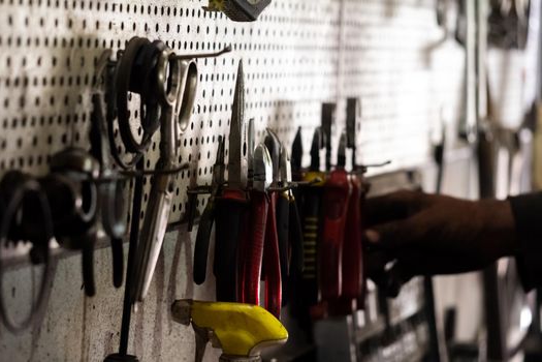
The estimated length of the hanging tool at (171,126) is 0.25 metres.
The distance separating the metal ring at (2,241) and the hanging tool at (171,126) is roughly 0.28 metres.
